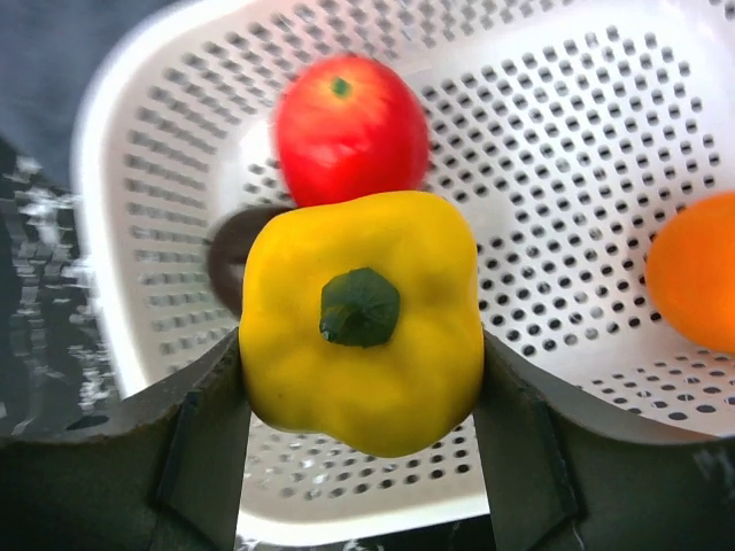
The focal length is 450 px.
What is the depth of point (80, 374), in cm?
29.3
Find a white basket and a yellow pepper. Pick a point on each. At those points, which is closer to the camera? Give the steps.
White basket: pixel (574, 172), depth ≈ 25.2 cm
Yellow pepper: pixel (362, 310), depth ≈ 10.4 cm
Depths: 10.4 < 25.2
Closer: yellow pepper
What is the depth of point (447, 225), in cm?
11.0
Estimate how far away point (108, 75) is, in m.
0.199
